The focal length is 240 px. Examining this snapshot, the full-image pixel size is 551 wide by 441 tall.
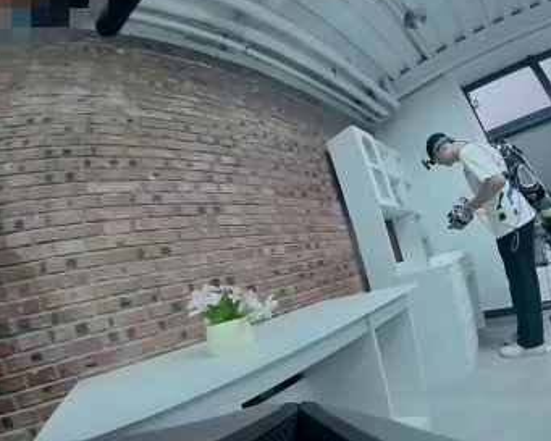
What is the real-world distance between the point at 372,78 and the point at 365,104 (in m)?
0.467

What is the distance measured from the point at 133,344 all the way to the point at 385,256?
1490mm

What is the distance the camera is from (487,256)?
1.857 meters

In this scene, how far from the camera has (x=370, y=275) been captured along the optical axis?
5.238 ft

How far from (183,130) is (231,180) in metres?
0.358

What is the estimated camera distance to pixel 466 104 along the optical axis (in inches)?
82.54

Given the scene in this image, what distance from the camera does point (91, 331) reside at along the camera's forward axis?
26.64 inches

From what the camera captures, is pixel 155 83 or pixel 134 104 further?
pixel 155 83

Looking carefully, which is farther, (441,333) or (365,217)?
(365,217)

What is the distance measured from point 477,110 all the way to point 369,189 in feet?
6.436

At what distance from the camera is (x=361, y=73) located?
2.035 meters

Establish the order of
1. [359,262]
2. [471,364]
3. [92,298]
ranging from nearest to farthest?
[92,298] → [471,364] → [359,262]

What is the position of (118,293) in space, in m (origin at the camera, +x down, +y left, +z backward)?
(0.235, 0.575, -0.789)

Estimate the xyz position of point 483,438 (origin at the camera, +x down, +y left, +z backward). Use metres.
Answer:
(0.842, -0.859, -0.520)

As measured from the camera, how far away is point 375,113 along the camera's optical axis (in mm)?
2647

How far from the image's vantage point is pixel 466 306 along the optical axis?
4.040 feet

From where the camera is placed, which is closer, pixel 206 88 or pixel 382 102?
pixel 206 88

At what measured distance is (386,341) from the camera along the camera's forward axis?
2.901 feet

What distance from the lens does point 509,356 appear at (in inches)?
39.80

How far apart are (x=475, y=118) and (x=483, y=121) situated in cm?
26.9

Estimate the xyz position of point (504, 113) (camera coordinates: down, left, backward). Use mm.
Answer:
(-1306, -2349, -1973)

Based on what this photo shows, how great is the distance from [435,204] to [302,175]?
5.189ft

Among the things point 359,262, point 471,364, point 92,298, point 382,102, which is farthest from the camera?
point 382,102
